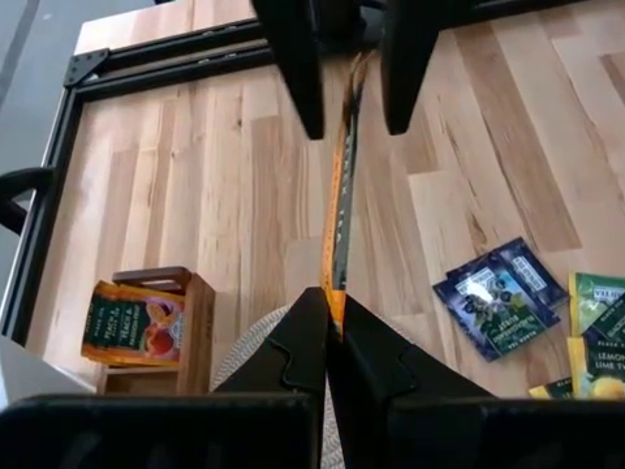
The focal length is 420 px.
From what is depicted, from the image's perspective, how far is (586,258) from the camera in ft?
1.199

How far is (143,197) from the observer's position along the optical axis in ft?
1.571

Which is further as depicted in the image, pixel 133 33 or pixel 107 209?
pixel 133 33

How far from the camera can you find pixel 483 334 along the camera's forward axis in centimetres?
34.7

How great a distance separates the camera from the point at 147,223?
46.1 centimetres

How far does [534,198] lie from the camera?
1.309 feet

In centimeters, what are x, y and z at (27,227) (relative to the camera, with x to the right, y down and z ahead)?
(-32.8, -0.8, 46.7)

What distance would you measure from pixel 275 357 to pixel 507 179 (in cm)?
40.2

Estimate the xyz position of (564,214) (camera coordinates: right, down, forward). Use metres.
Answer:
(0.226, -0.018, 0.387)

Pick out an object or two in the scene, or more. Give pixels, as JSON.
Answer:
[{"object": "orange tea sachet", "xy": [337, 207]}]

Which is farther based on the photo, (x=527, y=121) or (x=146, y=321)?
(x=527, y=121)

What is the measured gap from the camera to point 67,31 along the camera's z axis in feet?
7.194

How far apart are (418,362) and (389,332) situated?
0.012 metres

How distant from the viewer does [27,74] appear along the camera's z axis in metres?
2.084

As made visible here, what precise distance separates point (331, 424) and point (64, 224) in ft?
1.235

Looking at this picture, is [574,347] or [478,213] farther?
[478,213]

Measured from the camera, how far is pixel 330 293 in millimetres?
97

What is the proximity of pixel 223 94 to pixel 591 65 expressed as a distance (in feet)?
1.368
